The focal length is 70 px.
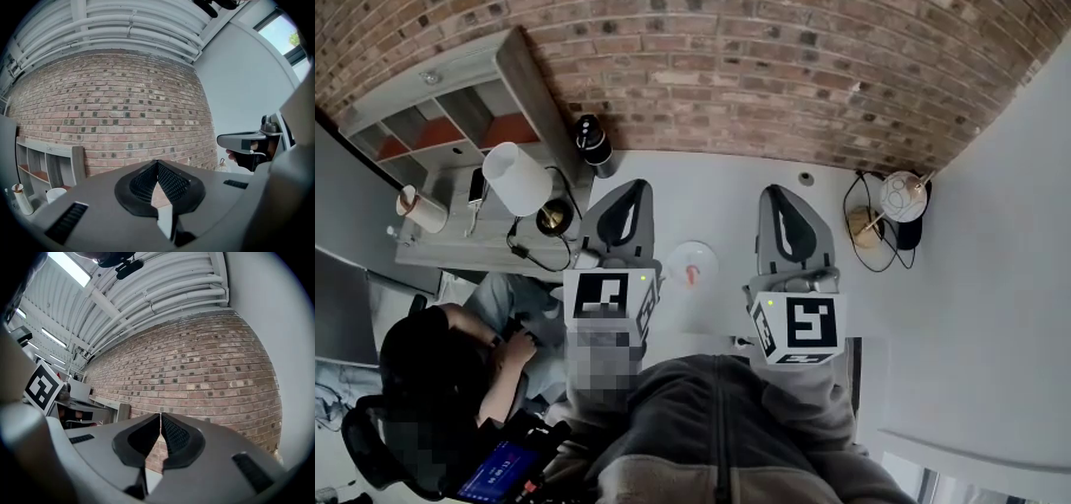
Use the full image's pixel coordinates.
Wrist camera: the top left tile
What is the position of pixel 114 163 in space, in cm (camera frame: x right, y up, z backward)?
(-28.9, -26.4, -43.3)

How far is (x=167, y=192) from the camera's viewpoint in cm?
7.2

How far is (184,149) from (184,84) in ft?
2.536

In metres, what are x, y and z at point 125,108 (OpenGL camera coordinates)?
(-0.244, 0.123, -0.541)

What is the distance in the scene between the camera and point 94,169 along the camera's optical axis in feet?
1.230

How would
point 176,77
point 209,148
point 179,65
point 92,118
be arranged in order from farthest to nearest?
point 179,65 → point 176,77 → point 209,148 → point 92,118

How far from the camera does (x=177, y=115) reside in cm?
69.1

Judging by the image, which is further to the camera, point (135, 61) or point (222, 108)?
point (222, 108)

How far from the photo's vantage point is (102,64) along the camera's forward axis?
1.796 feet

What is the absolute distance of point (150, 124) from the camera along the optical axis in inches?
22.98

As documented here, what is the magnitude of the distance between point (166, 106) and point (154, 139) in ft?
1.064

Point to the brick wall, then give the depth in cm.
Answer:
[123,108], 53.5 cm

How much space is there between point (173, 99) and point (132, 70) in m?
0.528

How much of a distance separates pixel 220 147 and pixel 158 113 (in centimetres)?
92.1

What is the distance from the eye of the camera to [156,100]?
648 millimetres

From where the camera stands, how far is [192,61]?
43.49 inches

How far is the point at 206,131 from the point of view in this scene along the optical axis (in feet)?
2.598

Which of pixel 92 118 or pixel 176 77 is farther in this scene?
pixel 176 77
